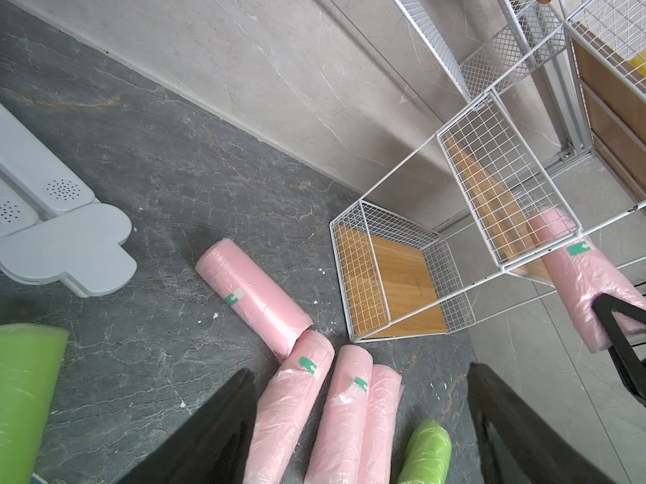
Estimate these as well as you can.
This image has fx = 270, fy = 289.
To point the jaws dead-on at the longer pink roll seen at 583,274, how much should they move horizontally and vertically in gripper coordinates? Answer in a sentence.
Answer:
The in-plane displacement from the gripper axis to the longer pink roll seen at 583,274 amounts to 21.3 centimeters right and 6.5 centimeters down.
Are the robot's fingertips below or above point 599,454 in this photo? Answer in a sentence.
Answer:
The robot's fingertips appear above point 599,454 in the photo.
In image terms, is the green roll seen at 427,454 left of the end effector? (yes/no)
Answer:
no
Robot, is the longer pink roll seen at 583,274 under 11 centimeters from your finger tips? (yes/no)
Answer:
no
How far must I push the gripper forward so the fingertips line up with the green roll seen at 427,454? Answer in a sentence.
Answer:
Ignoring sideways offset, the green roll seen at 427,454 is ahead of the fingertips along the gripper's pointing direction by 13.0 centimeters.
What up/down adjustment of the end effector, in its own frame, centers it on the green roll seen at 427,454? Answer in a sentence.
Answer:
In the wrist camera image, the vertical offset of the green roll seen at 427,454 from the gripper's pointing line is 31.6 centimeters down.
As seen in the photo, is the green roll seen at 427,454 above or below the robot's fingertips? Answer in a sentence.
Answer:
The green roll seen at 427,454 appears below the robot's fingertips in the photo.
